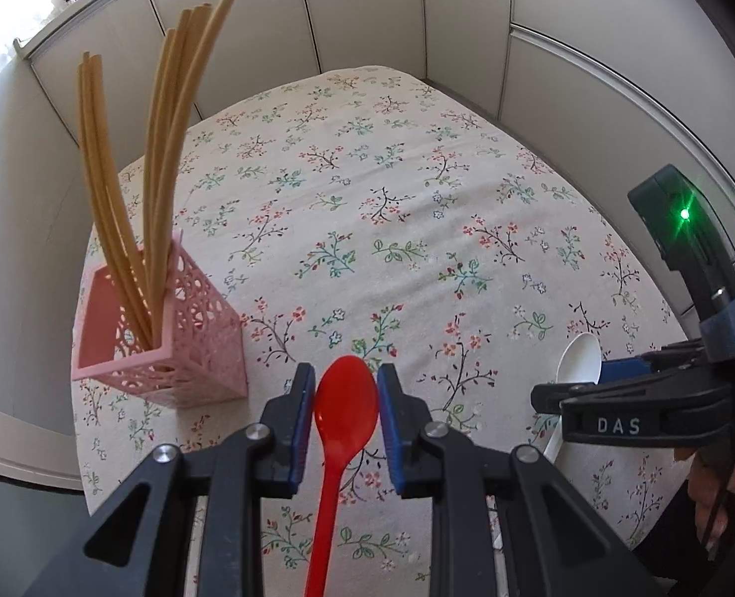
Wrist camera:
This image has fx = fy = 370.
Say how far the surface at <341, 122> is from the surface at <371, 256>. Report lengths in centimeters. Number only. -> 22.7
Okay, the surface at <411, 188> versus the surface at <319, 152>: which one's closer to the camera? -> surface at <411, 188>
Which sits closer to the camera, the surface at <509, 151> or the surface at <371, 256>, in this frame? -> surface at <371, 256>
Work out whether the surface at <341, 122> or the surface at <189, 410> is the more distant one. -> surface at <341, 122>
